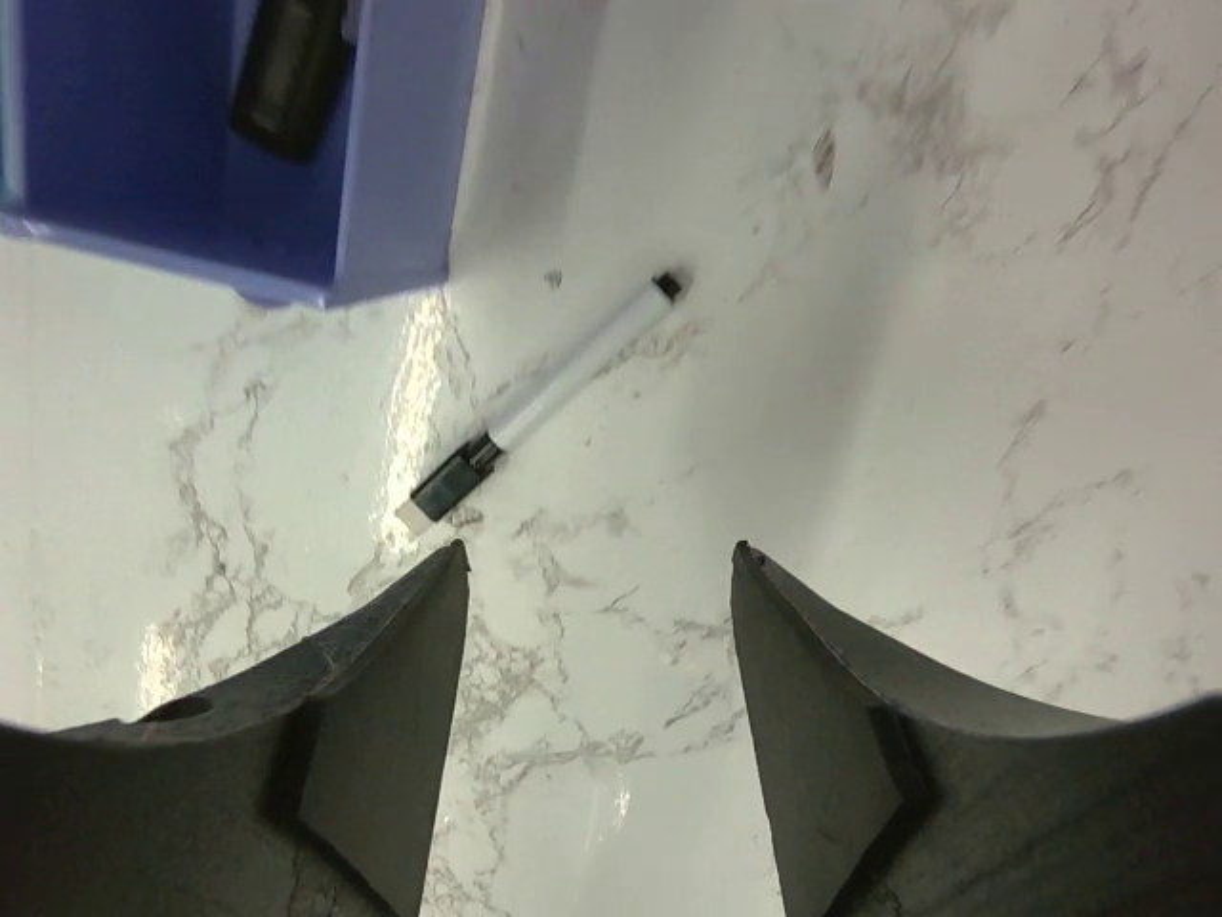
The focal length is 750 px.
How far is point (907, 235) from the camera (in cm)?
20.0
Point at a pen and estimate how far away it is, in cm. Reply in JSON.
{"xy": [478, 457], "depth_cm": 22.9}
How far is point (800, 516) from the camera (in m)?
0.226
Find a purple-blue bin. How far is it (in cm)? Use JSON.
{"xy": [125, 163], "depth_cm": 17.9}
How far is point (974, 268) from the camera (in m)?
0.199
